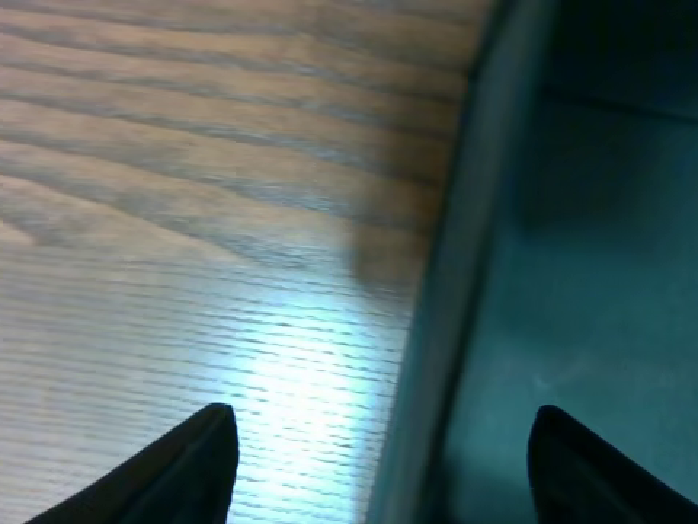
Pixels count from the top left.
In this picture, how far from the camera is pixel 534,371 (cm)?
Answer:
14.4 centimetres
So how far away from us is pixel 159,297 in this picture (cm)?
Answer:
16.0 centimetres
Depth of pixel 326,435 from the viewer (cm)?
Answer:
15.9 centimetres
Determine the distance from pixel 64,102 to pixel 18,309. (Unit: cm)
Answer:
7.3 centimetres
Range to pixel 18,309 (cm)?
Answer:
17.0 centimetres
